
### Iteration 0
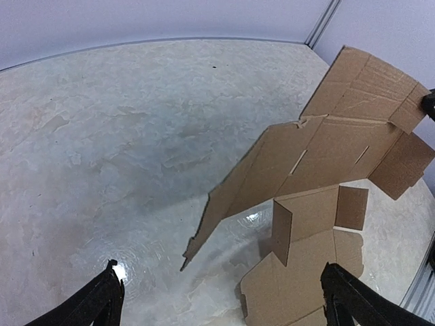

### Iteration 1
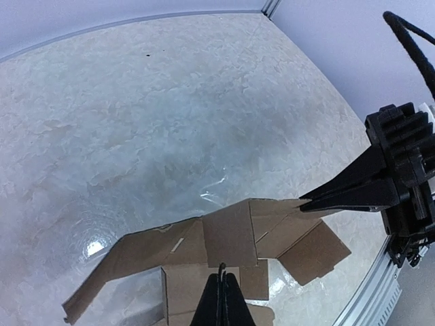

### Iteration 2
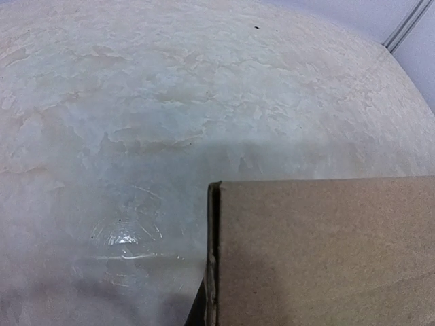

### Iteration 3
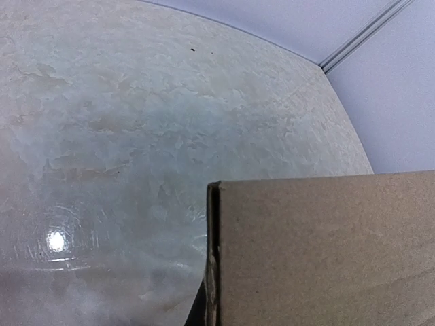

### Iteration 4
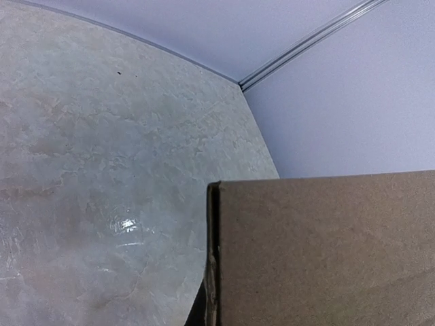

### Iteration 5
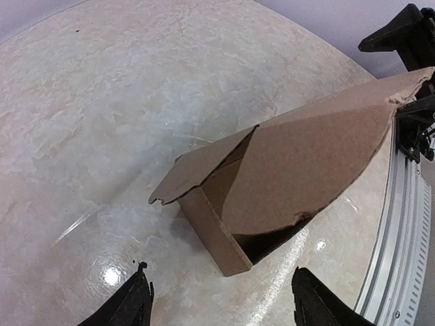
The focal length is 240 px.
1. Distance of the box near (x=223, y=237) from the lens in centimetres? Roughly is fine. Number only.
17
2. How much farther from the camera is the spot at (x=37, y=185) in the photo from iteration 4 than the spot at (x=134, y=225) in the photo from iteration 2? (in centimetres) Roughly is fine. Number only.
5
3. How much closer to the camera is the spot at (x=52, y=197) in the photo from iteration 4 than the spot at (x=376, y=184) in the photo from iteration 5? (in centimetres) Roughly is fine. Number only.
10
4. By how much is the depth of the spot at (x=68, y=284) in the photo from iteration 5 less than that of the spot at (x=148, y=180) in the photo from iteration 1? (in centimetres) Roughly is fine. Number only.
15
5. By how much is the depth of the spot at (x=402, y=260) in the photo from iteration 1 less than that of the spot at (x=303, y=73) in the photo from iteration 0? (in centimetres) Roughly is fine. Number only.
19
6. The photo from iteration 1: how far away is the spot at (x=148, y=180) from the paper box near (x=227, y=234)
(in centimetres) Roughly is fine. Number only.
19
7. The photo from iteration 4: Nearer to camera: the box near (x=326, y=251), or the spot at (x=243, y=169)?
box near (x=326, y=251)
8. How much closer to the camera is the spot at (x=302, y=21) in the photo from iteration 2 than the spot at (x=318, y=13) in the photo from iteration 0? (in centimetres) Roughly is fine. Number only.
29
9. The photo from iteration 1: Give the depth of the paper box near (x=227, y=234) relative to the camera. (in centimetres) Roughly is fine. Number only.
16
